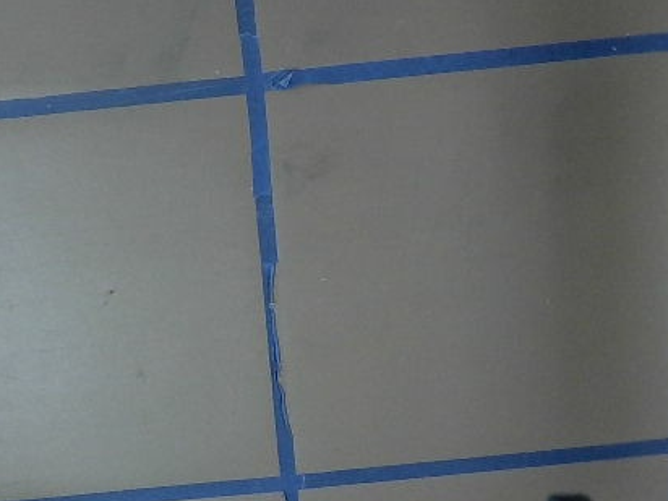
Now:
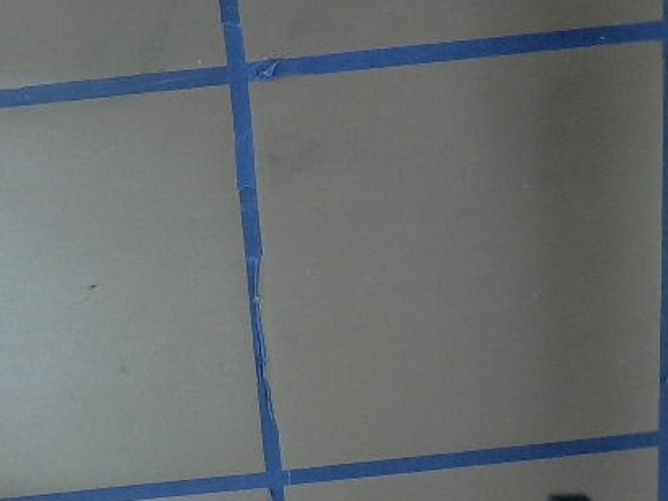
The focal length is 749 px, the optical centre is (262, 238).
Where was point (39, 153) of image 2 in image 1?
[60, 161]
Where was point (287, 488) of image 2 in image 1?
[301, 492]
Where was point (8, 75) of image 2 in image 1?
[31, 85]
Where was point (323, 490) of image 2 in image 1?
[337, 494]
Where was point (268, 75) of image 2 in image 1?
[284, 85]
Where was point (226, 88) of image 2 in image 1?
[242, 97]
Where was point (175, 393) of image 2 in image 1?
[191, 397]
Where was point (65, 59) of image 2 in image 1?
[86, 69]
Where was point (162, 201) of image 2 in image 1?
[180, 208]
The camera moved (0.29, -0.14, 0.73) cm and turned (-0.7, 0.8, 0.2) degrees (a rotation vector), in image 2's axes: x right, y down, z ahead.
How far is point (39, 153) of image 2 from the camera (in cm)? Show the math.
Match in image 1: (60, 161)
Lens distortion: small
With the camera's turn undone = (60, 161) rotated by (0.7, -0.8, -0.2) degrees = (48, 152)
Parallax in x = 48 − 39 = 9 px, too small to triangulate
Depth by eye ≈ 41.3 cm
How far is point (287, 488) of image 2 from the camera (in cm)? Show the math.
Match in image 1: (301, 492)
Lens distortion: small
With the camera's turn undone = (301, 492) rotated by (0.7, -0.8, -0.2) degrees = (291, 482)
Parallax in y = 482 − 488 = -6 px, too small to triangulate
Depth by eye ≈ 45.8 cm
